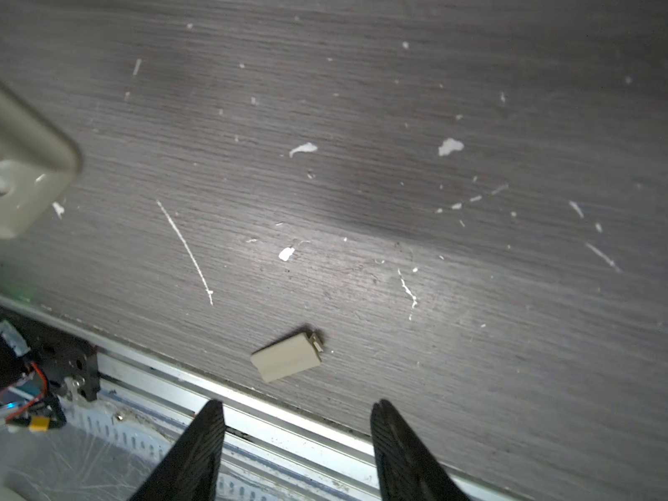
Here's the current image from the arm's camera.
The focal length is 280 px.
Query: Depth check: is point (482,476) in front of point (89,394) from the camera's point of view? True or false?
Result: true
Query: Point (461,346) is how far from the camera, in millimeters?
Result: ~180mm
Query: Would point (387,80) be farther from the viewpoint than point (188,352)? True or false?
Result: false
Query: How far from the camera would you say point (535,21) is, in millimeters?
Result: ~132mm
